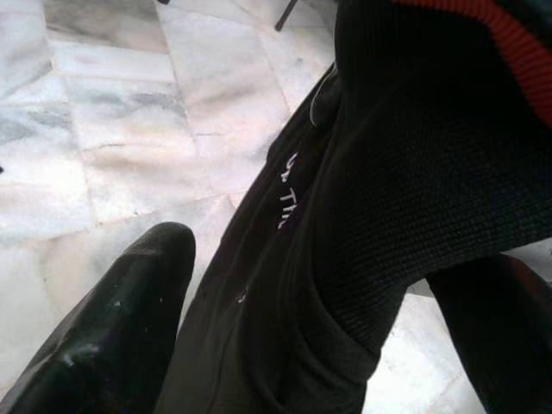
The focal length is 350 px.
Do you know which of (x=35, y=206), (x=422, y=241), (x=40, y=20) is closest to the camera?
(x=422, y=241)

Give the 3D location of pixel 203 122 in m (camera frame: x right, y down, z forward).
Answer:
(-0.204, -0.237, 0.963)

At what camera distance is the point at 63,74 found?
0.895 meters

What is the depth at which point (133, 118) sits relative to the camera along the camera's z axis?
90.2 centimetres

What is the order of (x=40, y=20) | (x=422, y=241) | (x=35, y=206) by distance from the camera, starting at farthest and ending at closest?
(x=40, y=20)
(x=35, y=206)
(x=422, y=241)

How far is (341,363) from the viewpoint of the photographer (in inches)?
2.69

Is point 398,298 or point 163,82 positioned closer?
point 398,298

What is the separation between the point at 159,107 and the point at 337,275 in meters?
0.978

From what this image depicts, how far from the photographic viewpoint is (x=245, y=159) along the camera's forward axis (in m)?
0.955

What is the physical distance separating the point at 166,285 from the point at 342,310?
0.037m

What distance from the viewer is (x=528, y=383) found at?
0.207ft

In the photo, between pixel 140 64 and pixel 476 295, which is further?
pixel 140 64

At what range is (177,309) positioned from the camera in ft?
0.260

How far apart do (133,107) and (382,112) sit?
3.177 feet

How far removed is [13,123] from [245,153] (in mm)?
551

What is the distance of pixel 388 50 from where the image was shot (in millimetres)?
72

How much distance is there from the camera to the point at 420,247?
2.48 inches

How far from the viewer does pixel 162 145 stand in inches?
35.29

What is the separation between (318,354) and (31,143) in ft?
3.105

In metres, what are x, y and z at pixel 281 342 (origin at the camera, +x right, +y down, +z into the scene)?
(0.001, 0.029, 0.076)

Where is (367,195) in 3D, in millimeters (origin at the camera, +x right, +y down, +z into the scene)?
(17, -3, 67)
